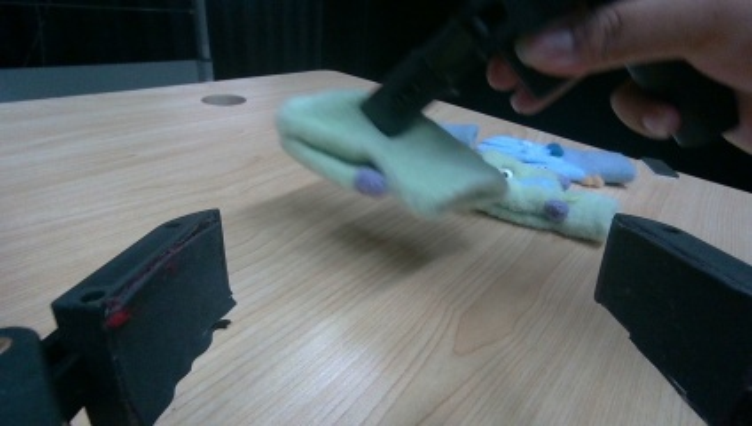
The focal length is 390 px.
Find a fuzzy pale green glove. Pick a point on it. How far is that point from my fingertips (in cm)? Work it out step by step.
Where the fingertips would meet: at (408, 238), depth ≈ 11.4 cm
Fuzzy pale green glove: at (415, 165), depth ≈ 17.9 cm
Ahead = object depth - fingertip depth = 17.9 - 11.4 = 6.5 cm
Right of the fingertips ≈ 0.9 cm
Down from the fingertips ≈ -2.9 cm
Straight-line distance = √(ahead² + right² + down²) = √(6.5² + 0.9² + (-2.9)²) = 7.2 cm
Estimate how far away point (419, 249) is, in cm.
23.1
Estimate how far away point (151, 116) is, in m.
0.38
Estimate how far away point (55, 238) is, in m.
0.20
